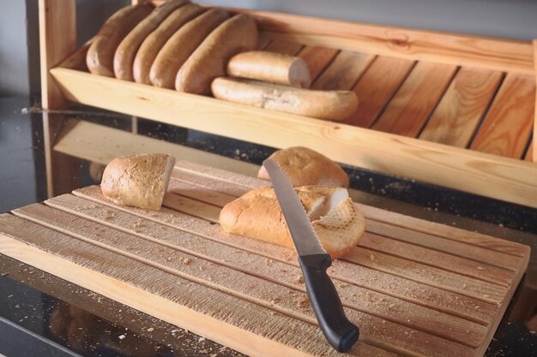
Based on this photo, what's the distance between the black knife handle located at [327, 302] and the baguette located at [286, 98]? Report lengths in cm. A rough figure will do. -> ~67 cm
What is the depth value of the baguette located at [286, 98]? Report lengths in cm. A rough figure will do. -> 177 cm or so.
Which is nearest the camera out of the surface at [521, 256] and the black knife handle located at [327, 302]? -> It's the black knife handle located at [327, 302].
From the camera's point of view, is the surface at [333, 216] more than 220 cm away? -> no
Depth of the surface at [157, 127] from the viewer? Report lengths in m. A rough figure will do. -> Depth: 2.01 m.
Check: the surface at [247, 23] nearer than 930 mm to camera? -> no
